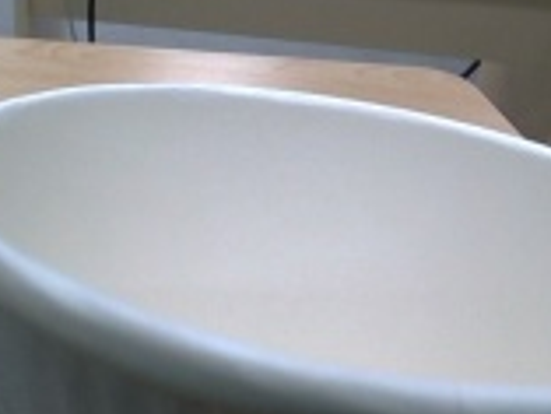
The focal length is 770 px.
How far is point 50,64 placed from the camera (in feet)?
1.139

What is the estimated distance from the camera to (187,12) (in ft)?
4.743

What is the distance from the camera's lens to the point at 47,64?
34.6 centimetres

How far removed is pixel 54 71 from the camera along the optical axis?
339 mm
